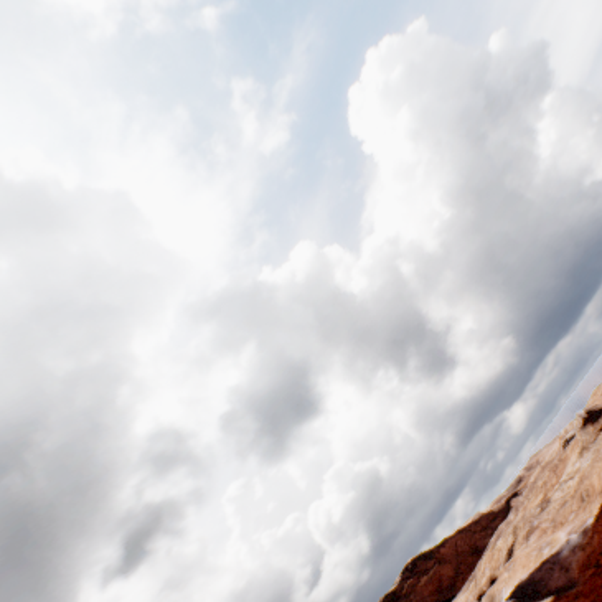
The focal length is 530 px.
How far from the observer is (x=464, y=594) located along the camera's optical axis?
144 ft

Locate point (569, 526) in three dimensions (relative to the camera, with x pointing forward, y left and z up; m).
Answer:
(25.03, -14.17, -11.93)

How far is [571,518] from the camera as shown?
29.4 metres

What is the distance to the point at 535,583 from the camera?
23217 millimetres

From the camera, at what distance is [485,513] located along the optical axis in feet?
228

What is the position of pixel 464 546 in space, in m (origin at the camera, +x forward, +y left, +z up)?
(65.23, -22.08, -33.18)

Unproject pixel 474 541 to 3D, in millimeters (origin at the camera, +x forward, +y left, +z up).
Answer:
(65781, -23631, -32824)

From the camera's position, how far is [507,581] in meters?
25.3

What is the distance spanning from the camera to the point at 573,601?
2164 centimetres

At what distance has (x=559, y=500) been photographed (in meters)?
33.1

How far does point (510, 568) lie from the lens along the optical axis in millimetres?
26403

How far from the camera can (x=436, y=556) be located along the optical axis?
65395 mm
